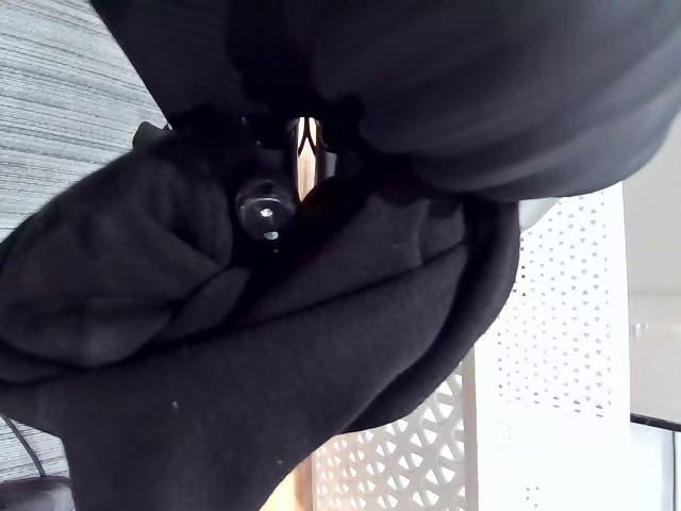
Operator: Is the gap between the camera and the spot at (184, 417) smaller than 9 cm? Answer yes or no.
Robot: Yes.
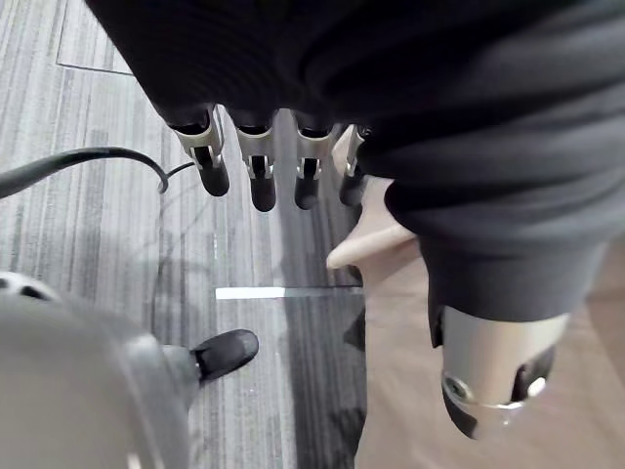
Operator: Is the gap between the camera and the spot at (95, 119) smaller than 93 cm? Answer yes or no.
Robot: Yes.
